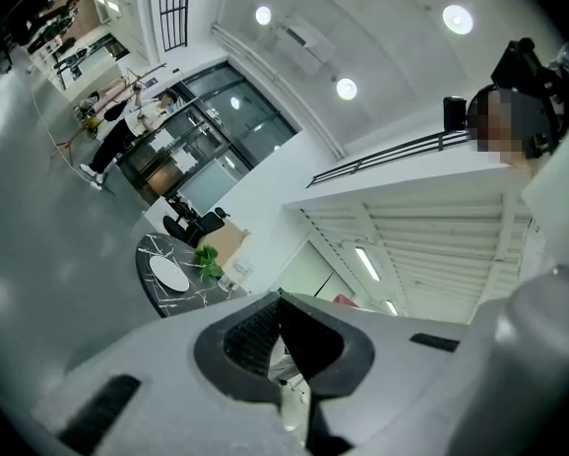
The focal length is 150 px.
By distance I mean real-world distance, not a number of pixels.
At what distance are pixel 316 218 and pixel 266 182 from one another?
5.198 feet

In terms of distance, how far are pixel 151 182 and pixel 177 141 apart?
124.1 cm

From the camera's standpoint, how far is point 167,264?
1.419ft

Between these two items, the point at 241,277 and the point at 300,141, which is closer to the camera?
the point at 241,277

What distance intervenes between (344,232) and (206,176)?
3.672 meters

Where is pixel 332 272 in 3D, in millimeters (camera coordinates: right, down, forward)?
(1655, 1542, 4968)

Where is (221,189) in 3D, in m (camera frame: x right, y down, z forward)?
(-1.598, -0.964, 3.487)

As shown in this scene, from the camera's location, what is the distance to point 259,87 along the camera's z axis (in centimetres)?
350.8

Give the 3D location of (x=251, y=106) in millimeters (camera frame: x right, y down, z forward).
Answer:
(-989, -3724, 3708)

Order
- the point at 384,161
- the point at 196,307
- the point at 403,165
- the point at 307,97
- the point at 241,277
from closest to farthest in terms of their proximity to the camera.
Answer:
the point at 196,307
the point at 241,277
the point at 403,165
the point at 384,161
the point at 307,97

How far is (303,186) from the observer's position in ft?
13.498

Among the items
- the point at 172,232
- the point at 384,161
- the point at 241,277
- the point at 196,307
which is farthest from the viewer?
the point at 384,161

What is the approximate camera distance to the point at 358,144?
12.042 feet

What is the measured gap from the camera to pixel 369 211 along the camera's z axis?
7.638 ft

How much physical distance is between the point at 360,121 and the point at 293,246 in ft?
13.598

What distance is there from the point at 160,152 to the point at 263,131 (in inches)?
113.91

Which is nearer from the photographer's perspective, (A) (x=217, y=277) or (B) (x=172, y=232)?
(A) (x=217, y=277)

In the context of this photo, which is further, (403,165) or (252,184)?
(252,184)

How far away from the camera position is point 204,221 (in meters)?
2.287

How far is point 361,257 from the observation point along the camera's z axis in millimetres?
2835

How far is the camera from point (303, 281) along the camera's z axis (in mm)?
4477

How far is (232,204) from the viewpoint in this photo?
3.335 meters

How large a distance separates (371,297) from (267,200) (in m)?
6.056
